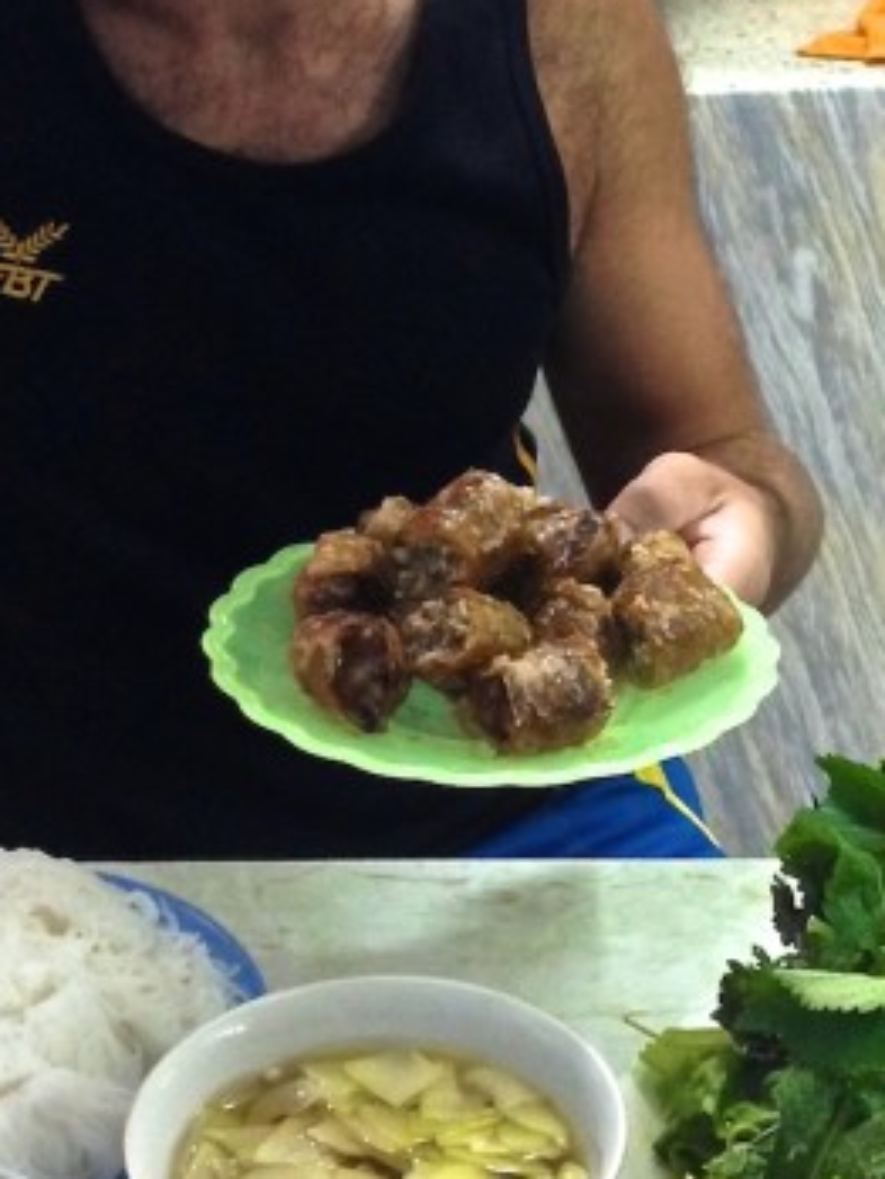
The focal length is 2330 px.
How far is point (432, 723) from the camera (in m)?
1.430
